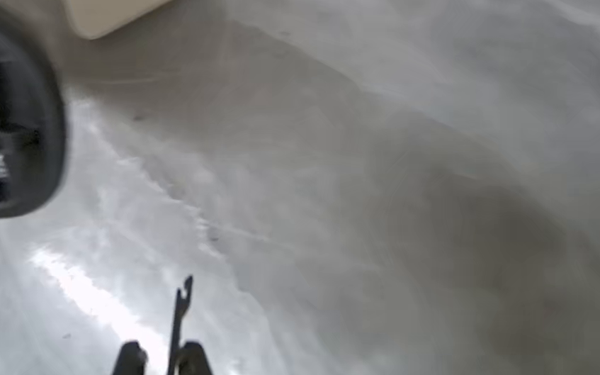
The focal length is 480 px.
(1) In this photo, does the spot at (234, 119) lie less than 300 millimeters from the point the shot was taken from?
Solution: yep
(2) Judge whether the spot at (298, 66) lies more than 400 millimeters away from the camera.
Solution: nope
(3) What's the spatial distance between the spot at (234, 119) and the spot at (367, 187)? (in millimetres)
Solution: 57 millimeters
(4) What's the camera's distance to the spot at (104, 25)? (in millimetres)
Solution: 203 millimeters
